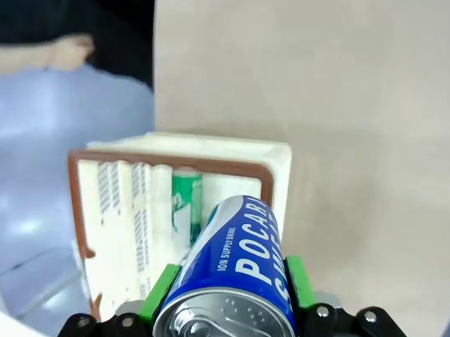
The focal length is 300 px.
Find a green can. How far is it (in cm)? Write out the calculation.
Location: (186, 192)
Endpoints: (171, 211), (201, 211)
Span in the image = 201 - 171 = 30 px
Actual span: about 4.9 cm
Depth = focal length * actual span / span in the image = 300 * 4.9 / 30 = 49.0 cm
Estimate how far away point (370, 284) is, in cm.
49.0
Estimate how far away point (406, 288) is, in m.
0.472
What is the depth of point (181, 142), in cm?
43.6
